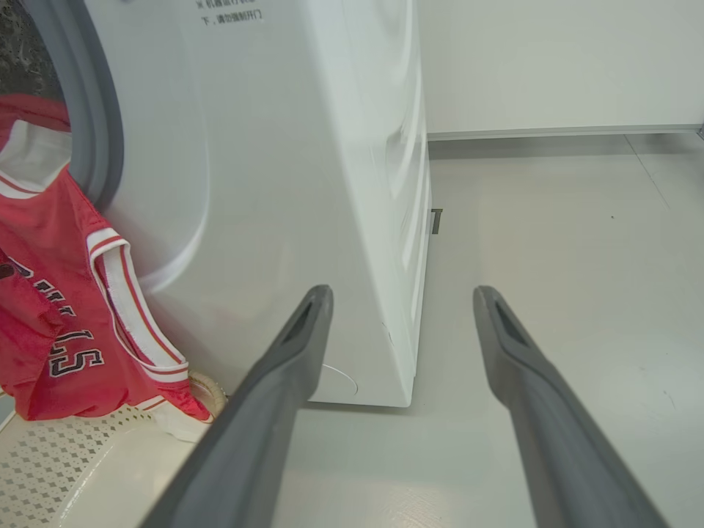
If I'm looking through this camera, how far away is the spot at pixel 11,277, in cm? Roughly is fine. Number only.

33

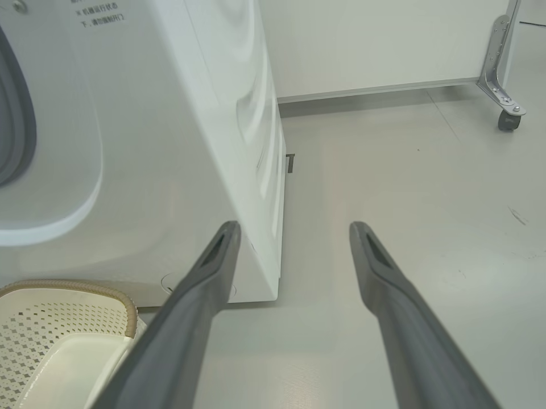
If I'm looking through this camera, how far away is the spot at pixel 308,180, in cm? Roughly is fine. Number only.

69

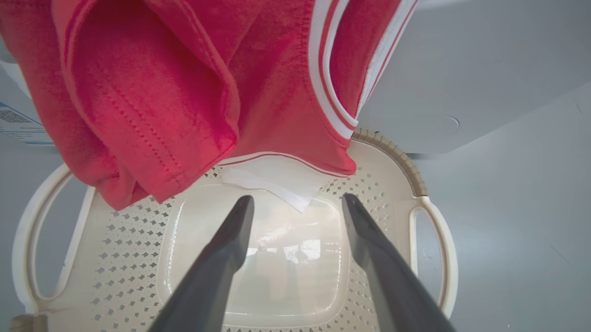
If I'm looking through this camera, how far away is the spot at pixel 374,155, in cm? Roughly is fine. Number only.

20

